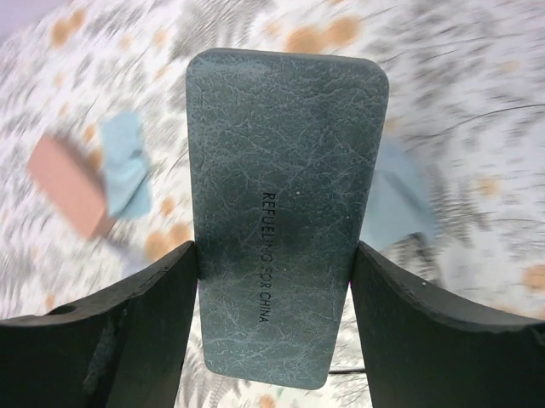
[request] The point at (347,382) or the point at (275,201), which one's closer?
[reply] The point at (275,201).
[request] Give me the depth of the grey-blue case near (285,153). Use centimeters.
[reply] 11.3cm.
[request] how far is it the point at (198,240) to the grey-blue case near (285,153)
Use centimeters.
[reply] 5.2cm.
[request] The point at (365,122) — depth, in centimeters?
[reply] 10.5cm.
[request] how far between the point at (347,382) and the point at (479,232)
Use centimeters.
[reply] 18.6cm.
